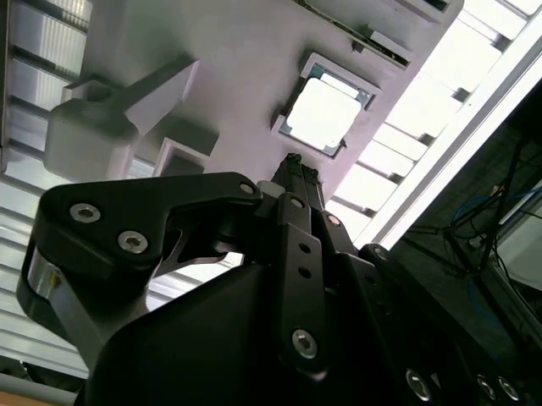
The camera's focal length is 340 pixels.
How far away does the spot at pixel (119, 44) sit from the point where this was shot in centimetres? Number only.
23.4
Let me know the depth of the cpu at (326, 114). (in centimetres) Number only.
23.8
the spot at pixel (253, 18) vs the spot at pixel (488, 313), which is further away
spot at pixel (488, 313)
